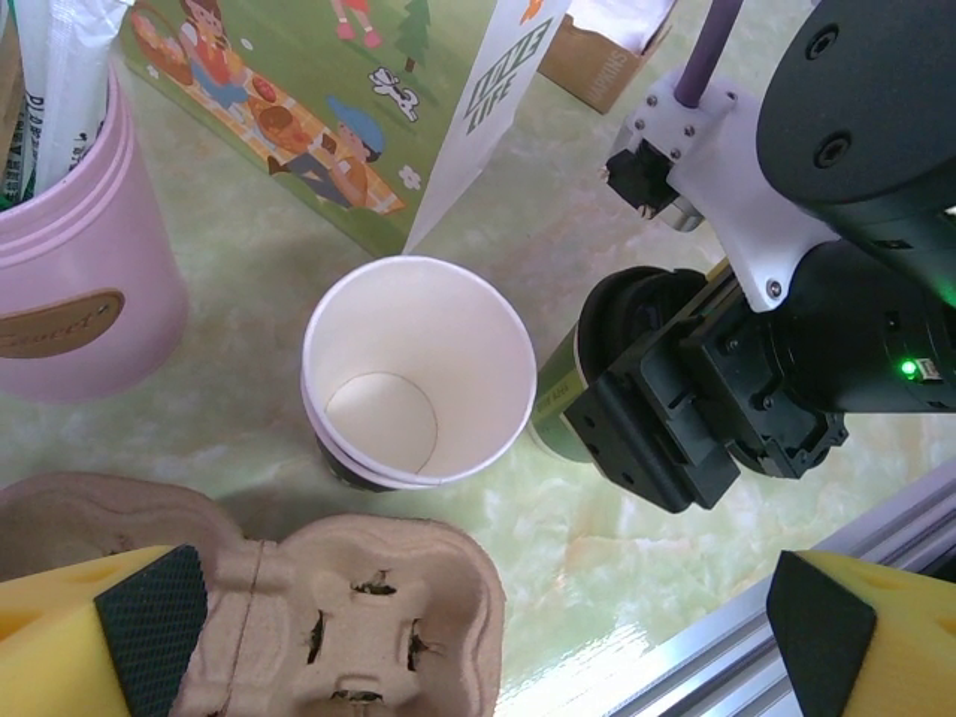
**Question:** Pulling a string tight with the brown pulp carrier as the anchor and the round black lid as the far end, which way does it stretch in the image, left or right?
**Answer:** right

**Question:** Told to pick the object farther right in the photo, which should the robot choose: the open paper cup or the round black lid?
**Answer:** the round black lid

**Question:** After flipping this image so left swaps with right, is the brown pulp carrier on the right or left?
**Answer:** right

